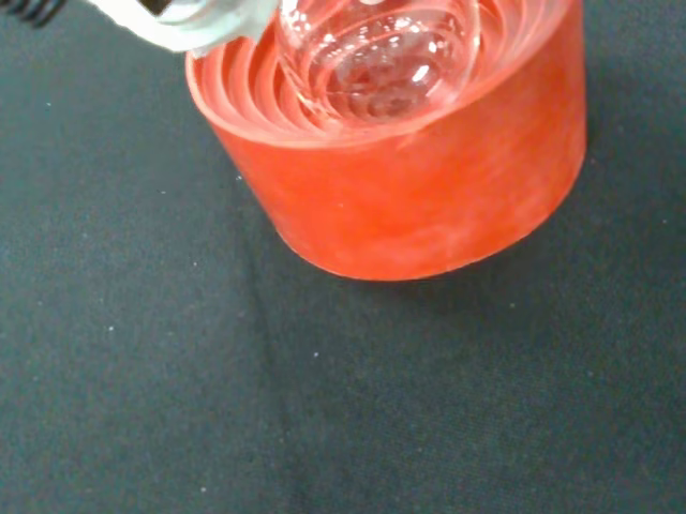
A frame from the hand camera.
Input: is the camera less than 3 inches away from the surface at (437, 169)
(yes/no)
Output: no
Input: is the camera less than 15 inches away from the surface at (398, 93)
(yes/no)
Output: yes
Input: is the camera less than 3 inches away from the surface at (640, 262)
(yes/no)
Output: no
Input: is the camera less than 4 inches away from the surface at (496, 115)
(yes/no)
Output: no
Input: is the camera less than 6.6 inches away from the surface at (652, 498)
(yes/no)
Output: yes
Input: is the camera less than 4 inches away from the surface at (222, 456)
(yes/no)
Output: no
